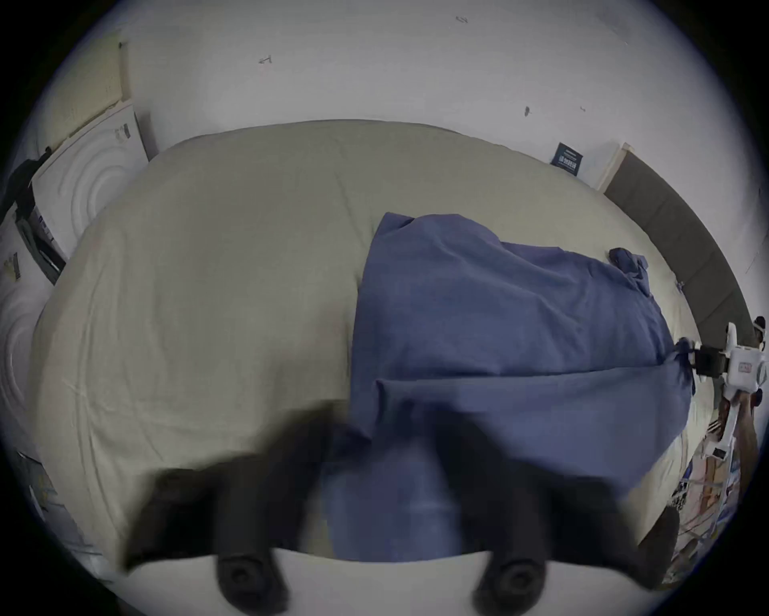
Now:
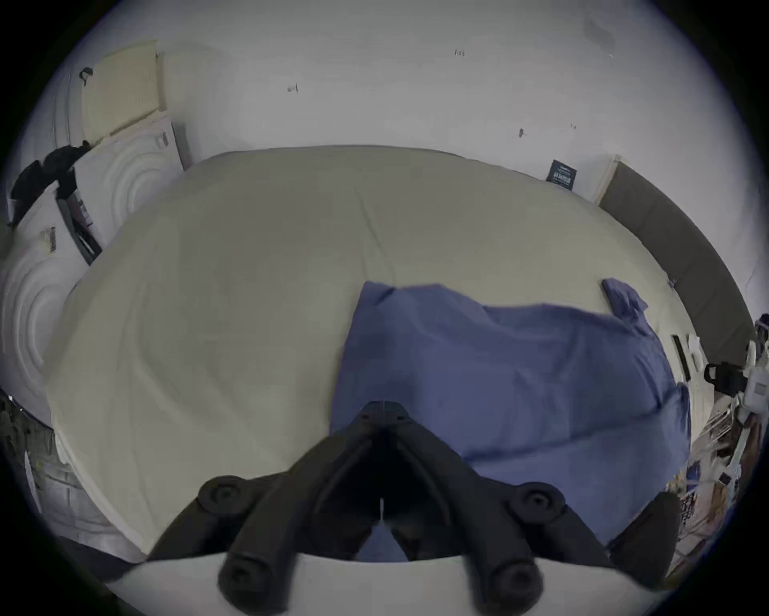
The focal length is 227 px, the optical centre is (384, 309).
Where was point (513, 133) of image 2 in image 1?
[518, 112]
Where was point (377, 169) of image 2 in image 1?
[365, 146]
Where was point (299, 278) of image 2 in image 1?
[258, 323]
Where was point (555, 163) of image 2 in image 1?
[561, 146]
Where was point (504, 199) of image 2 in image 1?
[518, 186]
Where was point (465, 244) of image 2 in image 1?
hidden
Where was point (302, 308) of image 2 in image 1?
[265, 378]
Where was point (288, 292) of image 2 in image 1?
[243, 348]
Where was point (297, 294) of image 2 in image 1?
[257, 352]
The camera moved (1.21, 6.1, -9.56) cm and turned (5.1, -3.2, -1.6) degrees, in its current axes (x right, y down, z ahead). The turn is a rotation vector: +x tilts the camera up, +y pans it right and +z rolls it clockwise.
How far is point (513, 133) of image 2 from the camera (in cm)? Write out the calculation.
Same point in image 1: (518, 112)
Lens distortion: too large to triangulate
Depth ≈ 68.6 cm
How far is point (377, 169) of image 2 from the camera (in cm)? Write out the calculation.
Same point in image 1: (365, 146)
Lens distortion: too large to triangulate
Depth ≈ 53.7 cm
